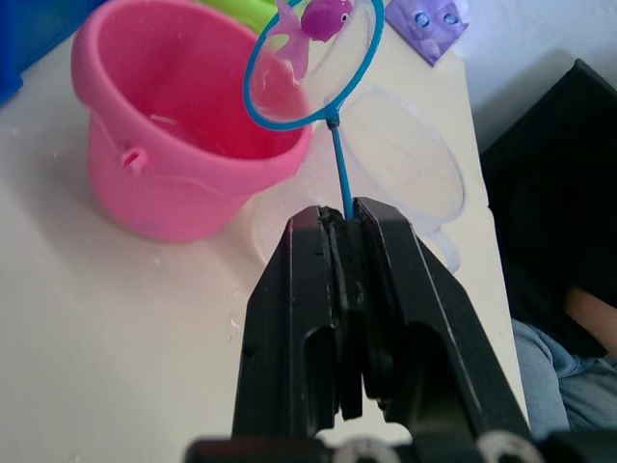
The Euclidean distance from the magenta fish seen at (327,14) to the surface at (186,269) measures 15.6 cm.
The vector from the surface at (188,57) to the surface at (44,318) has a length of 15.1 cm.
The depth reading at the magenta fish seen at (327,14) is 16.2 cm.
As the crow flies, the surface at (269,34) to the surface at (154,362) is 17.0 cm.
